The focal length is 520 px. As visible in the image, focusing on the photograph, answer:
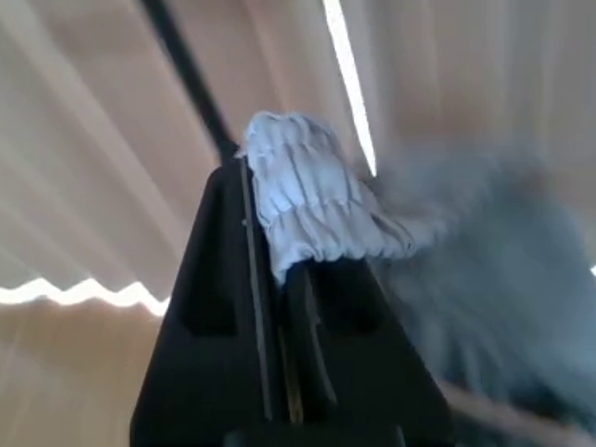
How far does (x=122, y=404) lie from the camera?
1285 mm

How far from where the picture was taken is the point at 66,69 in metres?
0.758

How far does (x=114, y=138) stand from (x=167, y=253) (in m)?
0.429

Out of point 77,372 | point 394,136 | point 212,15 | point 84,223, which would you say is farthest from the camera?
point 77,372

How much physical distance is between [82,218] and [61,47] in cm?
47.0

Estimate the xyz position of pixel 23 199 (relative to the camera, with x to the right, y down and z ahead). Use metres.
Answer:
(-0.598, -0.052, 1.063)

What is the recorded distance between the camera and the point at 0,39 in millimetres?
728

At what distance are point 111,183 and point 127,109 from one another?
0.241 m

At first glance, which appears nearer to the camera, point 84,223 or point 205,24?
point 205,24

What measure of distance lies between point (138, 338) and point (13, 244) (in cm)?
40.9

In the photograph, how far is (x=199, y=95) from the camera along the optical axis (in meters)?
0.403

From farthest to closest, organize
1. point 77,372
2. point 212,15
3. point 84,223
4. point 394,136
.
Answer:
point 77,372 → point 84,223 → point 394,136 → point 212,15

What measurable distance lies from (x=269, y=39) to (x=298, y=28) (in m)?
0.054

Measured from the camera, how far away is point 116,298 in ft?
4.727

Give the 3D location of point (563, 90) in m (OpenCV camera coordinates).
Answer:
(0.386, -0.198, 0.823)

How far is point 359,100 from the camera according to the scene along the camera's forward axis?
79.8 cm

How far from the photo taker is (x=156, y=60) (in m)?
0.746

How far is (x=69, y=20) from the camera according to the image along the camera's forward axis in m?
0.682

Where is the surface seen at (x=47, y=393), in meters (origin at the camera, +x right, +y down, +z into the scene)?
(-0.678, 0.461, 1.350)

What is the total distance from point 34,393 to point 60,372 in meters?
0.089

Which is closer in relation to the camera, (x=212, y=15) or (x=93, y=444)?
(x=212, y=15)

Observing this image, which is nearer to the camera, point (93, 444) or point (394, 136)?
point (394, 136)

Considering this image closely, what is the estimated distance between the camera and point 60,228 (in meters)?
1.145
